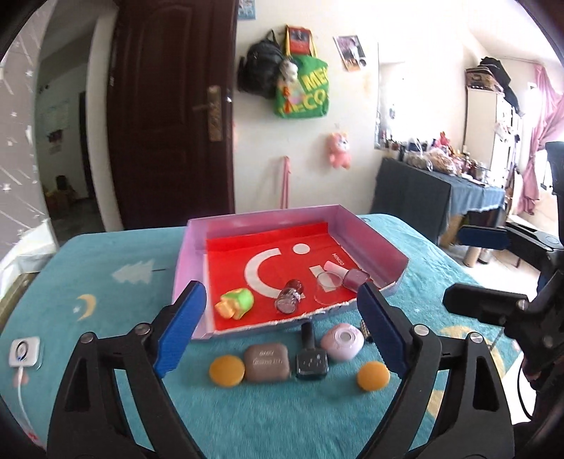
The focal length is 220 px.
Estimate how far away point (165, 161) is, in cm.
96.5
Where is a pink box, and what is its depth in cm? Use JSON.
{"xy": [374, 244], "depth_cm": 35.4}
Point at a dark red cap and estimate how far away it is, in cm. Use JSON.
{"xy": [288, 300], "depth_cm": 26.4}
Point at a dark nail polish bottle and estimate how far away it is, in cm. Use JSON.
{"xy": [310, 357], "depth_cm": 19.8}
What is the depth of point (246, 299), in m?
0.26
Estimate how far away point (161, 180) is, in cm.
101.3
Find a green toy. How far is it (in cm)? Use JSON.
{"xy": [236, 304], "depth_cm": 24.4}
